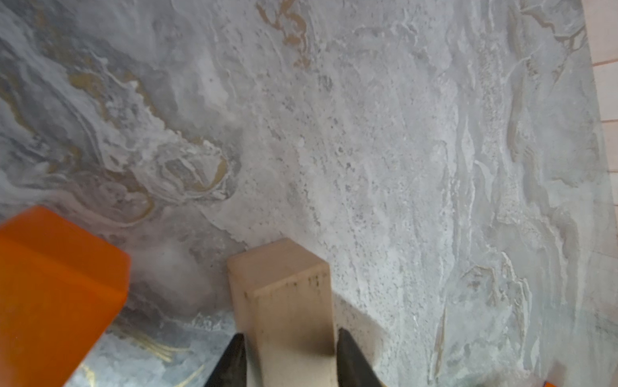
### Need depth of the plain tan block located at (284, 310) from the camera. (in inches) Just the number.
3.3

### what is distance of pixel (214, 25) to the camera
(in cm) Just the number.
8.6

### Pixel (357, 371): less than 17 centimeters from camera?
Yep

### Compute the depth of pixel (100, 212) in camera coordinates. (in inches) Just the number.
3.0

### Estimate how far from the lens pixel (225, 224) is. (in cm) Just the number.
9.8

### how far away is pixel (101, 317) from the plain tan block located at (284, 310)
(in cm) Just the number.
4.8

